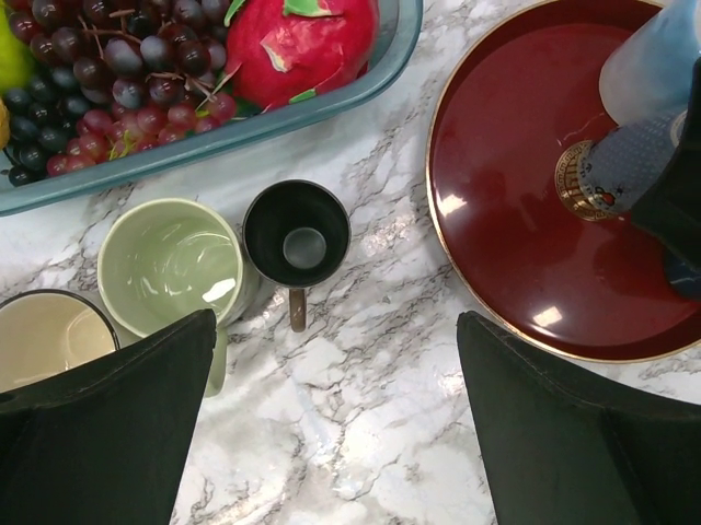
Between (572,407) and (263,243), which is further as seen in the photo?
(263,243)

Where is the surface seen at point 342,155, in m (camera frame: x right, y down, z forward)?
(-0.009, -0.093, 0.356)

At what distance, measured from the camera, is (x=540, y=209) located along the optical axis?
35.9 cm

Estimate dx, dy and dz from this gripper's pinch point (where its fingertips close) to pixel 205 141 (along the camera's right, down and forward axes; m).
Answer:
(-0.086, -0.097, 0.116)

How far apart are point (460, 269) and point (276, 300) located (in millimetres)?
147

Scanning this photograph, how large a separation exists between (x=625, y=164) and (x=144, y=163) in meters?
0.332

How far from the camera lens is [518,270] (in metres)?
0.354

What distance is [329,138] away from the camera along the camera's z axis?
1.170 feet

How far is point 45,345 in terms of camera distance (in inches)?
11.79

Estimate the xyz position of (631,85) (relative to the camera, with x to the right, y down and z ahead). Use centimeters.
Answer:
(21.9, -14.3, 33.4)

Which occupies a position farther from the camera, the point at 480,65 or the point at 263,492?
the point at 480,65

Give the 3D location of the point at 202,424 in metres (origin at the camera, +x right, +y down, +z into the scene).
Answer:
(-0.119, 0.124, 0.337)

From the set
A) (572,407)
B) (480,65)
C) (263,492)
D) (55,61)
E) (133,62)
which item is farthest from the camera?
(480,65)

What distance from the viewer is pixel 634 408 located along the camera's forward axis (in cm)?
6.6

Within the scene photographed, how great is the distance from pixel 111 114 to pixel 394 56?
0.670 ft

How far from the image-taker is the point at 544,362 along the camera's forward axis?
9.6cm

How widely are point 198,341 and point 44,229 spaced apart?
0.953 ft

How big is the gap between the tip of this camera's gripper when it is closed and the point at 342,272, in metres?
0.202

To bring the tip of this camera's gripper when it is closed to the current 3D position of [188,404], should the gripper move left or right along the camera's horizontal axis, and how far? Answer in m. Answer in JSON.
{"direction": "left", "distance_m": 0.042}

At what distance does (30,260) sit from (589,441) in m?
0.401

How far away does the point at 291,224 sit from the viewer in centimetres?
33.2

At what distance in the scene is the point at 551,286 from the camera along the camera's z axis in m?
0.355

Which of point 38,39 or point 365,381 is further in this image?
point 365,381

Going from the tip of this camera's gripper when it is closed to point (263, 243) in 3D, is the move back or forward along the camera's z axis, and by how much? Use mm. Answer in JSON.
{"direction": "forward", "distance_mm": 147}

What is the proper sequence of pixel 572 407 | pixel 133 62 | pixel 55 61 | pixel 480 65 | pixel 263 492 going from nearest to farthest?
pixel 572 407, pixel 133 62, pixel 55 61, pixel 263 492, pixel 480 65

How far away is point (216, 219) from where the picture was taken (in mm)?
260
